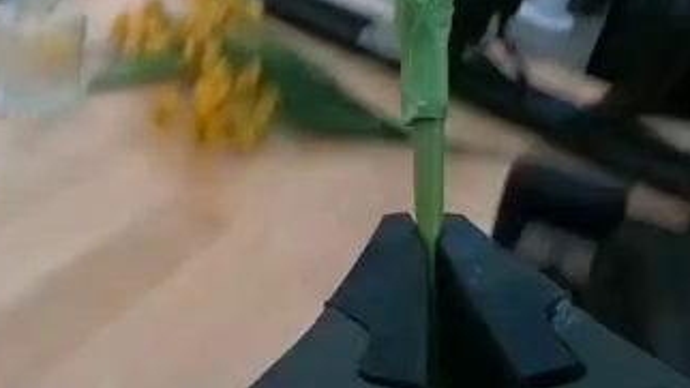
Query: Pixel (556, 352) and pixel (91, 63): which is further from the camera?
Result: pixel (91, 63)
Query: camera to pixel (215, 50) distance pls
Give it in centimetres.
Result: 55.7
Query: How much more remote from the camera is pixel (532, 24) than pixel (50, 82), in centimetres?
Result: 281.2
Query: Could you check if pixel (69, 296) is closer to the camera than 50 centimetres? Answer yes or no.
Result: yes
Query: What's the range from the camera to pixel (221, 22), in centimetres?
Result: 57.5
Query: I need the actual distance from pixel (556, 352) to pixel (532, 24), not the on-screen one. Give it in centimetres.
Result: 346.2
